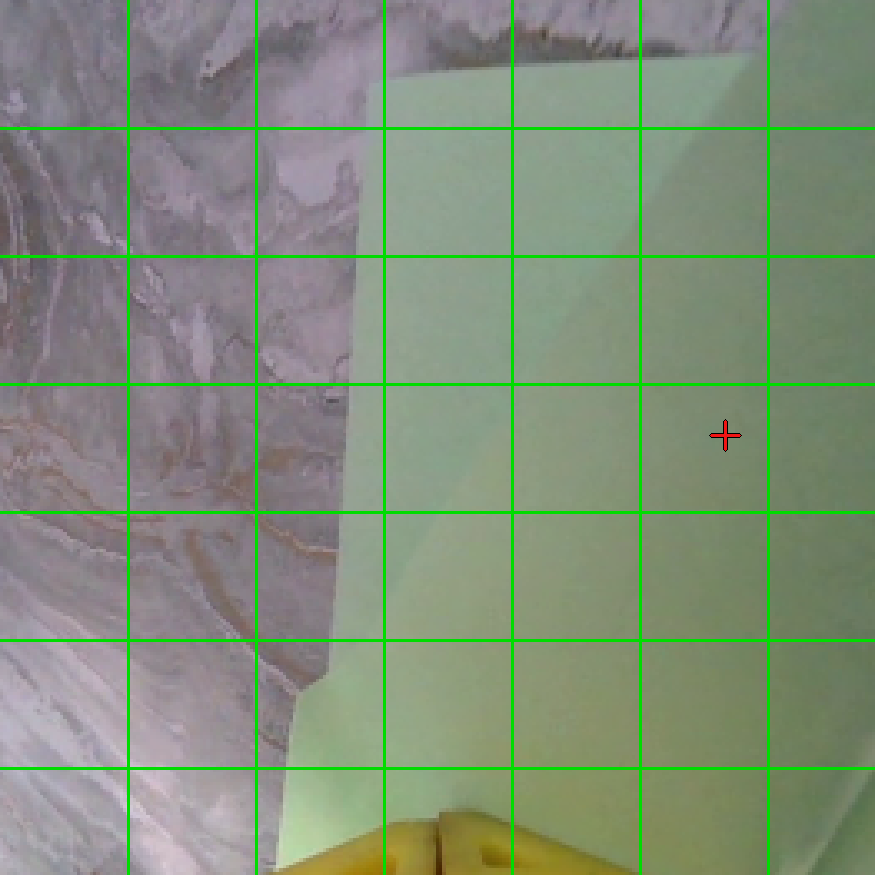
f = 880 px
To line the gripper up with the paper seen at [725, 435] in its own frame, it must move 50 mm up.
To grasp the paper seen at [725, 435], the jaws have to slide right.
